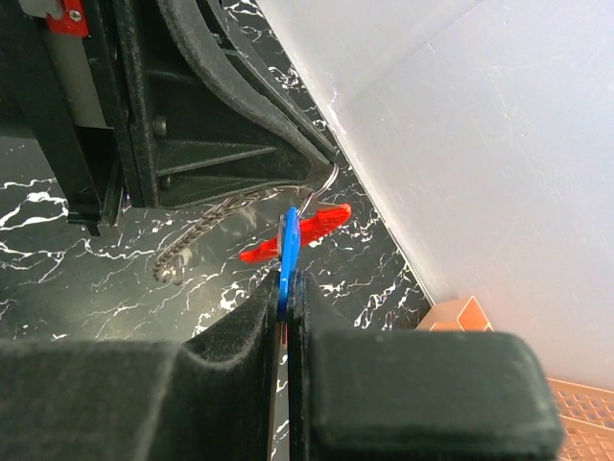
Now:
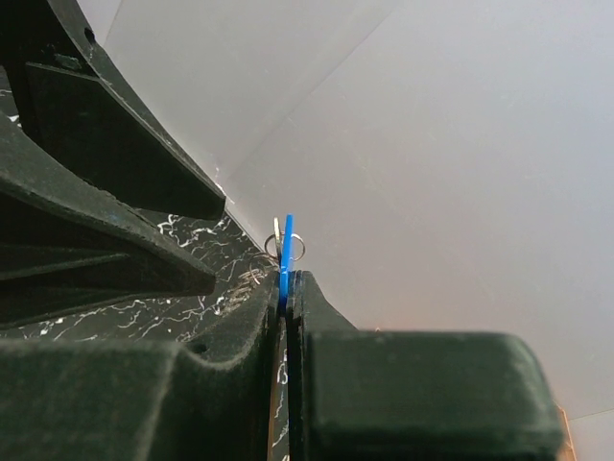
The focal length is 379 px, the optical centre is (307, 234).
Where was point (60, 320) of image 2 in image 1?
[170, 221]
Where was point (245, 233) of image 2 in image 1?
[351, 168]
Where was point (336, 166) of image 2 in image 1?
[471, 108]
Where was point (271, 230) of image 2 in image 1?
[378, 168]
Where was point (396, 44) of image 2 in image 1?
out of view
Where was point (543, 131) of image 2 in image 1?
out of view
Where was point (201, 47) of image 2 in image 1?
out of view
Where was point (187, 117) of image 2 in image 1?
[313, 30]
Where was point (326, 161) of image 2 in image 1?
[461, 101]
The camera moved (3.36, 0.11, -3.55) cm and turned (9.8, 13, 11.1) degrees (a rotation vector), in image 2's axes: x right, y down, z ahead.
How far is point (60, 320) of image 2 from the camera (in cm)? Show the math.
Match in image 1: (170, 221)
Lens distortion: small
Without the rotation = (170, 221) rotated by (-9.8, -13, -11.1) degrees = (66, 328)
Shift in y = 328 - 320 = 8 px, too small to triangulate
Estimated depth: about 48.0 cm
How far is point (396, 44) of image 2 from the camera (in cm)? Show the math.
Match in image 1: out of view, so can't triangulate
Estimated depth: about 60.8 cm
